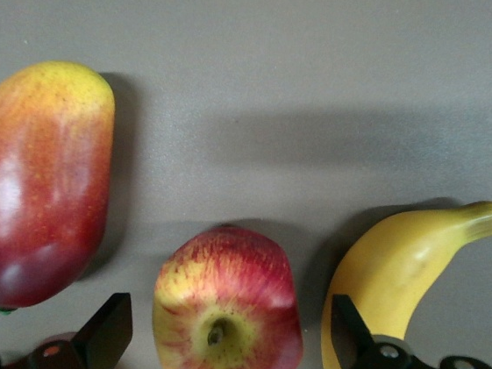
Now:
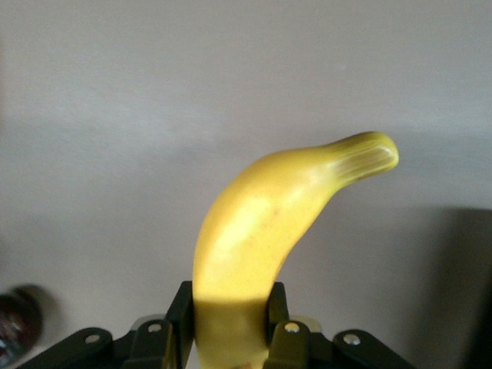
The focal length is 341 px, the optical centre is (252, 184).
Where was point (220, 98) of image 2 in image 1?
out of view
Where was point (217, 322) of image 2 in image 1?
moved
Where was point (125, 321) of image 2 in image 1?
out of view
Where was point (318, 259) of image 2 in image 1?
out of view
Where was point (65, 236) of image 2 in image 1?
out of view
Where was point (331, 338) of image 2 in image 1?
on the gripper
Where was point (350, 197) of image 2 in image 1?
out of view
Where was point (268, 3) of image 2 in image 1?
out of view
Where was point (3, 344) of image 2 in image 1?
out of view
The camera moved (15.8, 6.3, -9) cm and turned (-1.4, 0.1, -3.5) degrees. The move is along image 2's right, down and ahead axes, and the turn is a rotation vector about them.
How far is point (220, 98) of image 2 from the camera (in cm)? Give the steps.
In image 1: out of view, so can't triangulate
Estimated depth ≈ 27.4 cm
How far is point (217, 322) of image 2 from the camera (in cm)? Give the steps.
In image 1: it moved, so can't triangulate
Estimated depth ≈ 13.3 cm
